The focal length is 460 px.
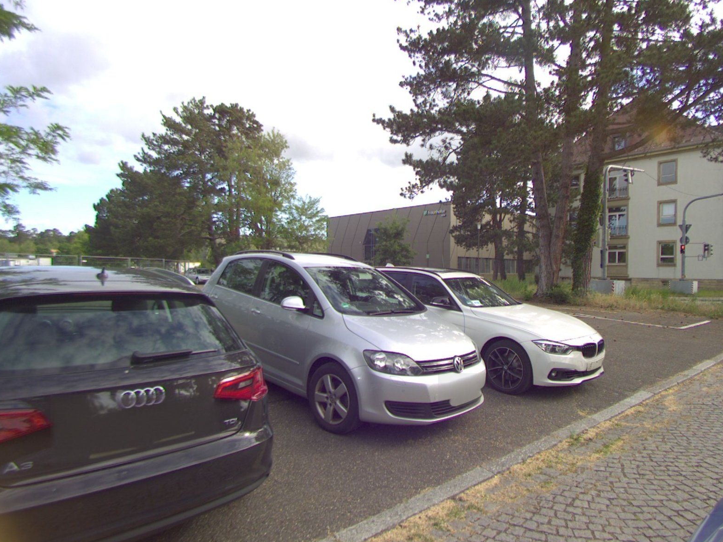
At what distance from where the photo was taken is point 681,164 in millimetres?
39010

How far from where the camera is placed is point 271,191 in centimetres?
4593

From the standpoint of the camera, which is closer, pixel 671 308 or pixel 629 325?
pixel 629 325

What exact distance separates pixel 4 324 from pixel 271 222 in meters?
41.4

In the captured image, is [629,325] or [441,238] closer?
[629,325]

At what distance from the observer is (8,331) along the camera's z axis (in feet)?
6.86

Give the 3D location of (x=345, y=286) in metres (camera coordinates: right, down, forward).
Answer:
(-0.22, 0.21, 6.31)

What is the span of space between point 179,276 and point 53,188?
10755 mm

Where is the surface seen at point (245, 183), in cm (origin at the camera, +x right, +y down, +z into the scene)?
(-1008, -731, 4008)

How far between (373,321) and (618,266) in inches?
1795

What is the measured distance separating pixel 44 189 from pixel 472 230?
39009 mm

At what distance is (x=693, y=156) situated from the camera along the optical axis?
38.3 meters

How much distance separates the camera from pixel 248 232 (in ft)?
168

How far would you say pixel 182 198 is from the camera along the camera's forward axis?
42.1 metres

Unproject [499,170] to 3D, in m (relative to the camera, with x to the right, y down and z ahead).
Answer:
(4.29, -2.99, 14.17)

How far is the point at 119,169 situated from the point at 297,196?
16325 mm

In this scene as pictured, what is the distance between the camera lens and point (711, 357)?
27.0 ft

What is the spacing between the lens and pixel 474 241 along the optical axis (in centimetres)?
4369

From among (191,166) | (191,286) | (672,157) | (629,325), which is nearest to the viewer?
(191,286)

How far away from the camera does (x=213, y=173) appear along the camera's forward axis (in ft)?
155

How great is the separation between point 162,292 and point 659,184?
47.4 m

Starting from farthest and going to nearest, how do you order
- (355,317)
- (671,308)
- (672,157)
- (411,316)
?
1. (672,157)
2. (671,308)
3. (411,316)
4. (355,317)

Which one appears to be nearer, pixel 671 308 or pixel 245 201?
pixel 671 308
